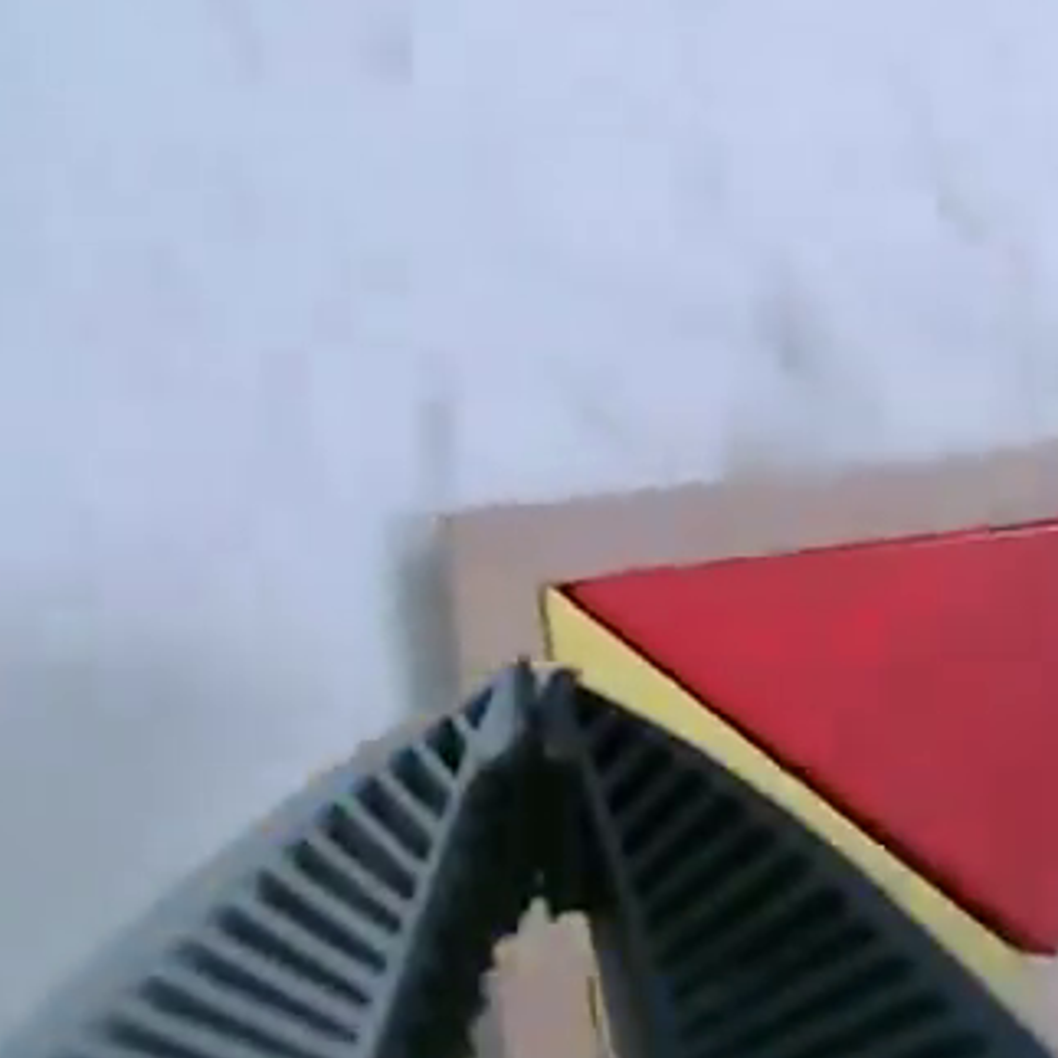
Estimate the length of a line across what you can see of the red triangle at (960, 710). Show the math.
Physical size: about 4.2 cm
Edge pixels: (939, 536), (988, 926)
Size in pixels = sqrt((988 - 939)^2 + (926 - 536)^2) = 393 px
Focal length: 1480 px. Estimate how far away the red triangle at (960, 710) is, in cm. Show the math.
Distance from the camera = focal length * physical size / size in pixels = 1480 * 4.2 / 393 = 15.8 cm
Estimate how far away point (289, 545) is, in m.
0.164
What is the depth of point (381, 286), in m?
0.175
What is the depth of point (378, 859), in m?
0.101
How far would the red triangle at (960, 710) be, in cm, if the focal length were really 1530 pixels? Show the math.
Distance from the camera = focal length * physical size / size in pixels = 1530 * 4.2 / 393 = 16.4 cm
